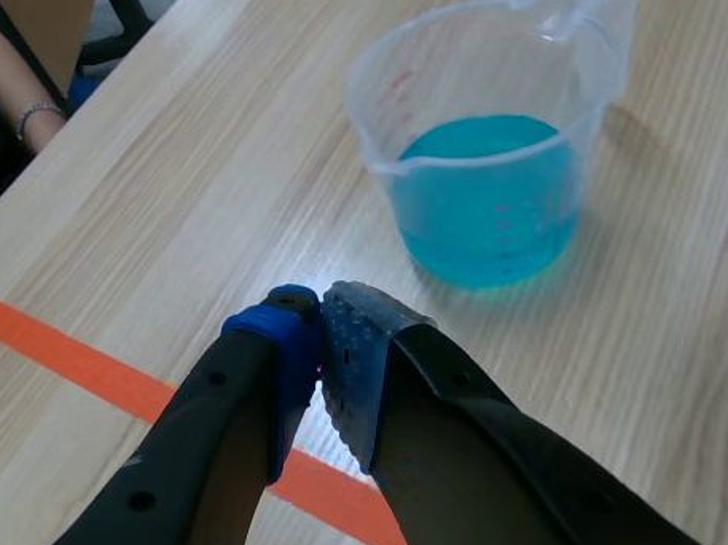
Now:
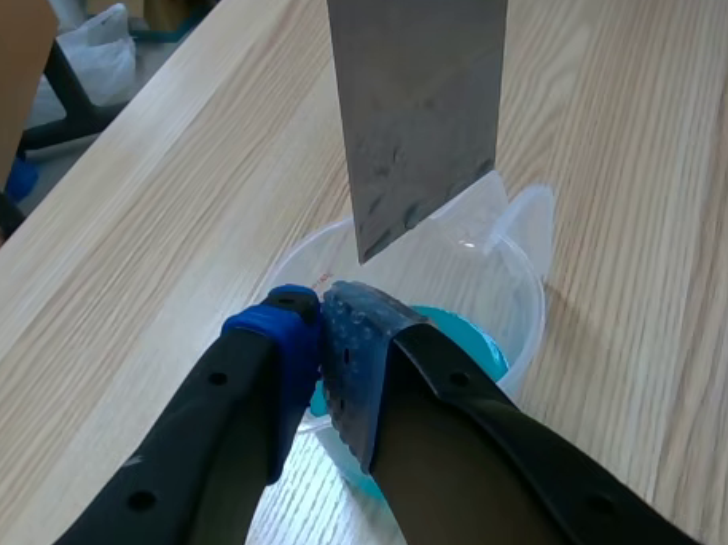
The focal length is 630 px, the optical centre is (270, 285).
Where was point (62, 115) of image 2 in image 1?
[120, 31]
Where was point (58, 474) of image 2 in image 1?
[149, 279]
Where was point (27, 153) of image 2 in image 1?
[85, 69]
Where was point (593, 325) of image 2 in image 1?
[663, 139]
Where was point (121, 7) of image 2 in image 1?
out of view
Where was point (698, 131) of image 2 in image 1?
out of view
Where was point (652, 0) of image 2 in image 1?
out of view
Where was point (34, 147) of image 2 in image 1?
[91, 62]
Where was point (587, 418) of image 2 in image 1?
[651, 217]
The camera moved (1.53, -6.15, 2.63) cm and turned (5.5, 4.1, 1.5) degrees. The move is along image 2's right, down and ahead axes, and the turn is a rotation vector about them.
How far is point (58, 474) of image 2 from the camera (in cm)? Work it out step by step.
Same point in image 1: (149, 279)
Lens distortion: small
Without the rotation = (149, 279) rotated by (-5.5, -4.1, -1.5) degrees = (102, 344)
Shift in y = 344 - 474 = -130 px
Pixels from centre = 344 - 285 = 59 px
Depth = (focal length * move down - pixels from centre * move ahead) / shift = (630 * (-6.15) - 59 * 2.63) / (-130) = (-3874.5 - 155.17) / (-130) = -4029.67 / (-130) = 31.0 cm
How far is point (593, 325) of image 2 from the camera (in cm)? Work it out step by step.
Same point in image 1: (663, 139)
Lens distortion: small
Without the rotation = (663, 139) rotated by (-5.5, -4.1, -1.5) degrees = (594, 197)
Shift in y = 197 - 325 = -128 px
Pixels from centre = 197 - 285 = -88 px
Depth = (focal length * move down - pixels from centre * move ahead) / shift = (630 * (-6.15) - (-88) * 2.63) / (-128) = (-3874.5 - (-231.44)) / (-128) = -3643.06 / (-128) = 28.5 cm
